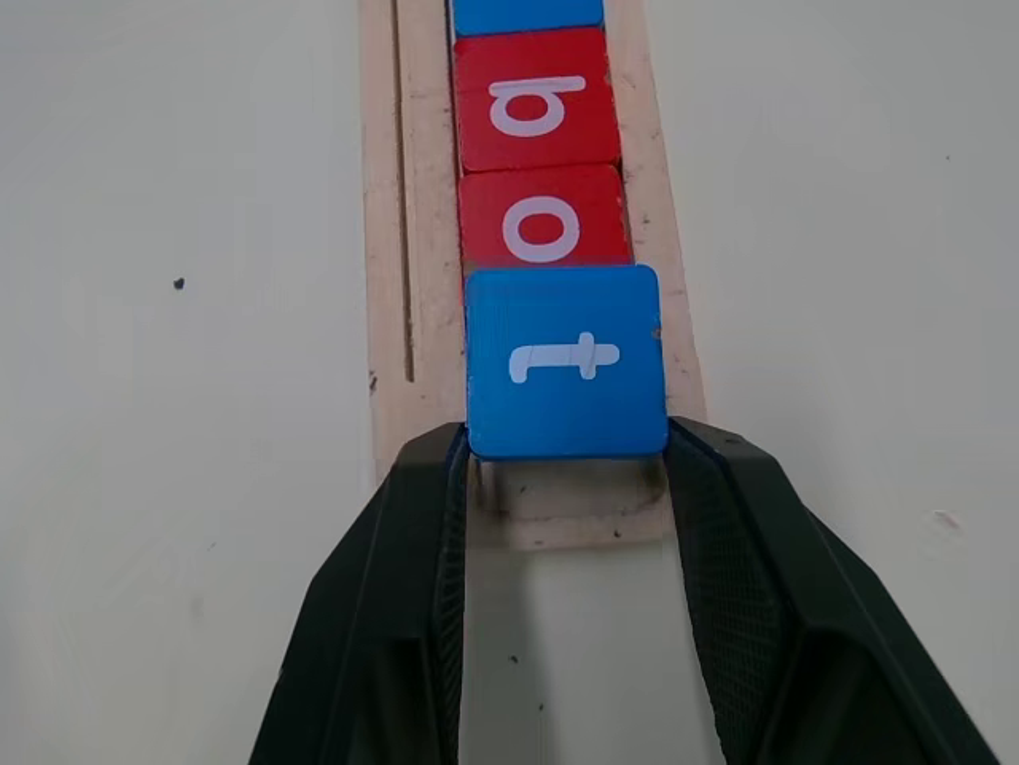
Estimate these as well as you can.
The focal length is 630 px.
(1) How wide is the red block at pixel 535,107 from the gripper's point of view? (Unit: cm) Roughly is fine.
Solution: 3 centimeters
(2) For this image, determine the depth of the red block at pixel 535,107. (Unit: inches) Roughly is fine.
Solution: 5 inches
